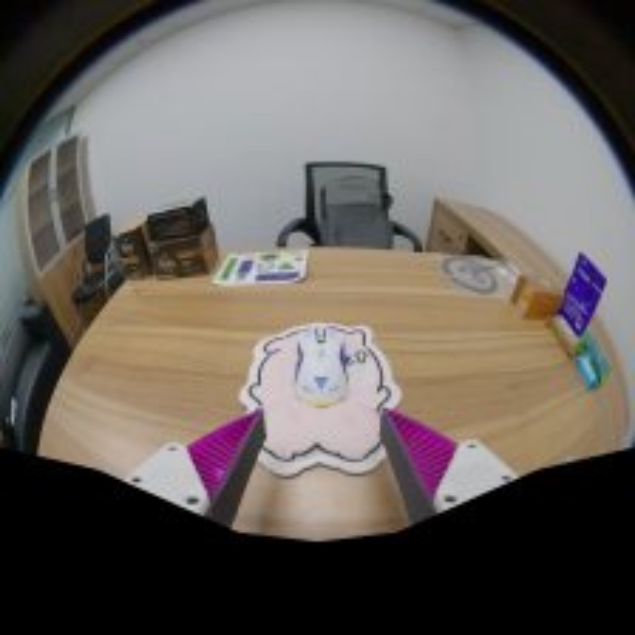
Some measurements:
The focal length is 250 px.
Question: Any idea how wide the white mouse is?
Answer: 5.4cm

